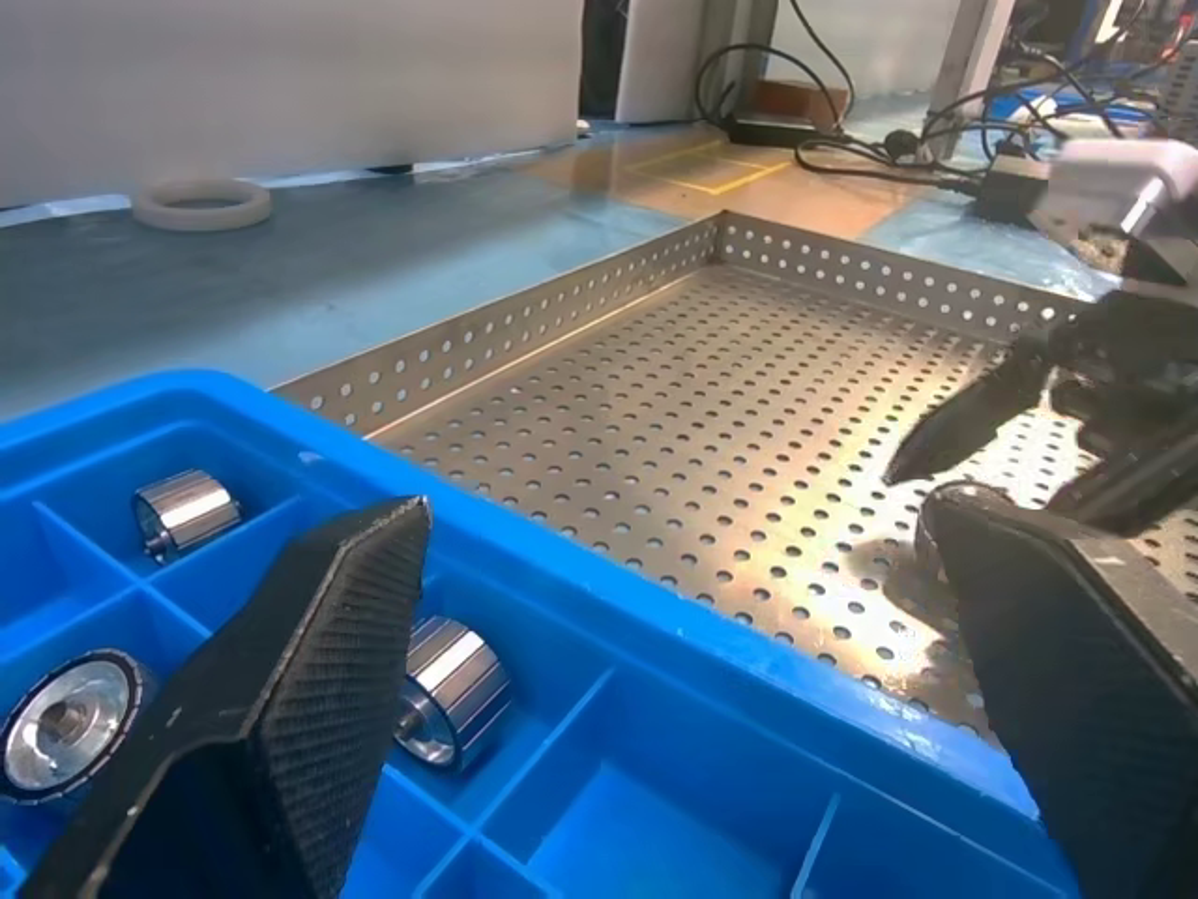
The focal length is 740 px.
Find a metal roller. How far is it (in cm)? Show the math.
Position in the image: (455, 697)
Edge pixels: (442, 769), (467, 630)
Apparent size = √((467 − 442)² + (769 − 630)²) = 141 px
Actual size ≈ 3.4 cm
Distance = focal length × actual size ÷ apparent size = 740 × 3.4 ÷ 141 = 17.8 cm
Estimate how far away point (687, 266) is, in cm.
53.6
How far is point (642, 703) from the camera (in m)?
0.18
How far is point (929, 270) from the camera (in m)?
0.49
